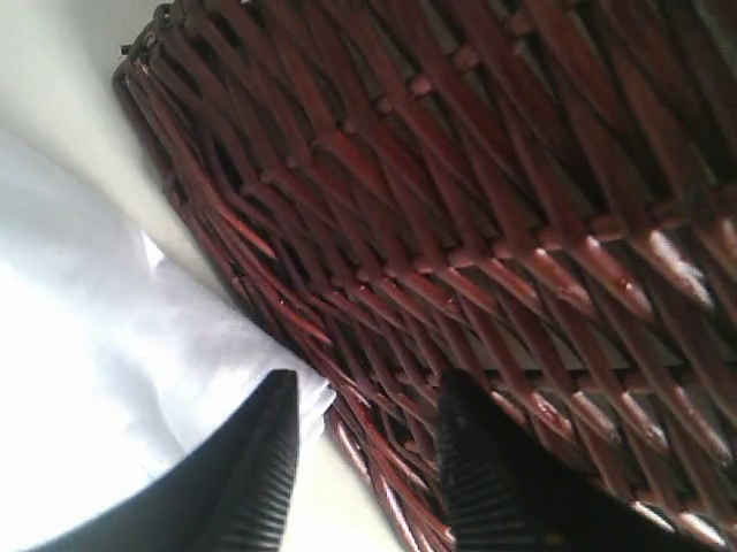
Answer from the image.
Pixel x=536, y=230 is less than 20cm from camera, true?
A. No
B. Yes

B

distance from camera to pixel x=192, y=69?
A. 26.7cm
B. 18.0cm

B

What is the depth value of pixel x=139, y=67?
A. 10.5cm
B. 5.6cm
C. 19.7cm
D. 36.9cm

C

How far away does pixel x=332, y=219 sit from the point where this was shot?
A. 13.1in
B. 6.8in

B

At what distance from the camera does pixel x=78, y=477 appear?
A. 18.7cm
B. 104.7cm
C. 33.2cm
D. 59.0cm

A

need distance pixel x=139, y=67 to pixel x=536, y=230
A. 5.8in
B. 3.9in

A

